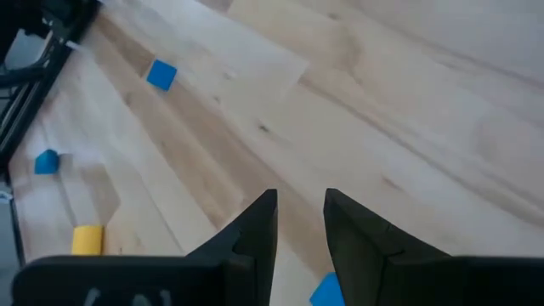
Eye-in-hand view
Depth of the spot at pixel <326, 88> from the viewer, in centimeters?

Approximately 23.3 centimeters.

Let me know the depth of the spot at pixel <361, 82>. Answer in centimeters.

21.8 centimeters.

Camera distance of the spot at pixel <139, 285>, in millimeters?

Roughly 34 millimeters from the viewpoint.

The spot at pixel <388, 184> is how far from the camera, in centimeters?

About 19.0 centimeters from the camera.

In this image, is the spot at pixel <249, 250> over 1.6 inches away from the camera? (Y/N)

Y

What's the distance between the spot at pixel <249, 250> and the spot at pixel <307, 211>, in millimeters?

Just about 159 millimeters.

